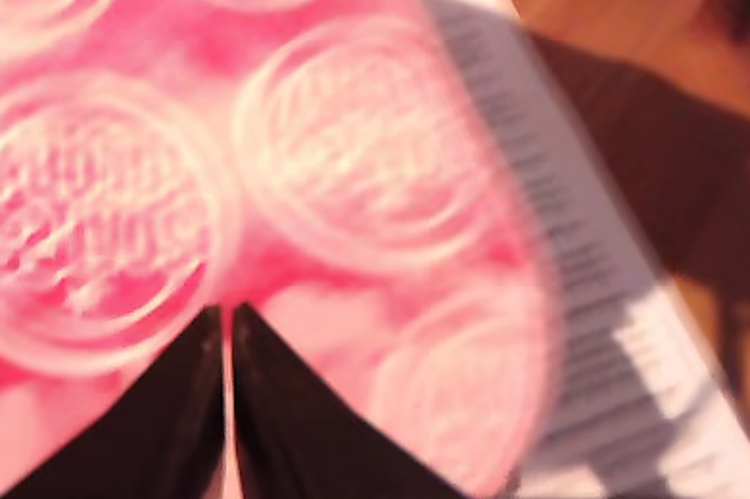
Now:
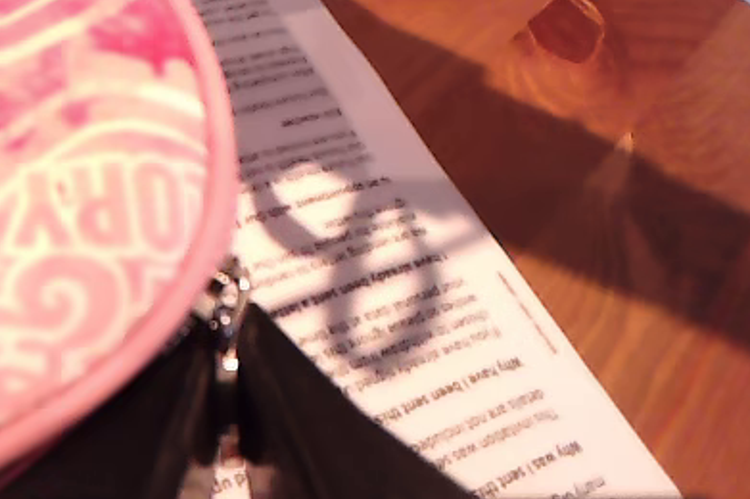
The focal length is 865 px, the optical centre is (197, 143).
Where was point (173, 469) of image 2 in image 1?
on the gripper
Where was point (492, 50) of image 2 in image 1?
[668, 44]
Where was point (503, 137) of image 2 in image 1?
[683, 124]
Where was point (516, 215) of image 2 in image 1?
[696, 196]
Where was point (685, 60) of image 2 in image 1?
out of view
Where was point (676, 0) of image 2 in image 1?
out of view
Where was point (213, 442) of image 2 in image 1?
on the gripper
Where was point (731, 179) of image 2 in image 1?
out of view
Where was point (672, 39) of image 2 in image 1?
out of view
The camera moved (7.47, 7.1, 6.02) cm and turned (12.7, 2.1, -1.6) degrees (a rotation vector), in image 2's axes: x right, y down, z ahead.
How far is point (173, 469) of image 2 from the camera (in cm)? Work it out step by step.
In image 1: it moves with the camera, so can't triangulate
Depth ≈ 8.9 cm
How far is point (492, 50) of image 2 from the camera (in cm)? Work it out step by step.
In image 1: (668, 44)
Lens distortion: small
With the camera's turn undone = (668, 44) rotated by (-12.7, -2.1, 1.6) degrees = (628, 249)
Disparity in y = 249 - 50 = 199 px
Pixels from centre = 249 - 143 = 106 px
Depth = (focal length * move down - pixels from centre * move ahead) / disparity = (865 * 7.1 - 106 * 6.02) / 199 = (6141.5 - 638.12) / 199 = 5503.38 / 199 = 27.7 cm
